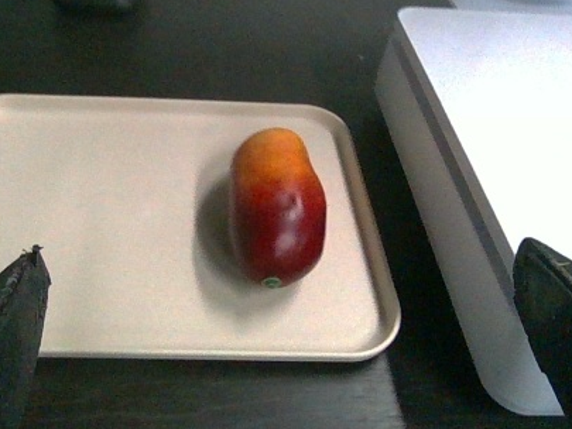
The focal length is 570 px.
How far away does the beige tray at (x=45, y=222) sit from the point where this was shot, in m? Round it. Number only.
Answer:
0.37
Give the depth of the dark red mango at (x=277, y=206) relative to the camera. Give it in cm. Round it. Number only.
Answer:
32
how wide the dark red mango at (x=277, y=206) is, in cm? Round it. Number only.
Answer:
6
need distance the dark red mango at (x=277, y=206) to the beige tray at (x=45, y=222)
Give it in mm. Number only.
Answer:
157
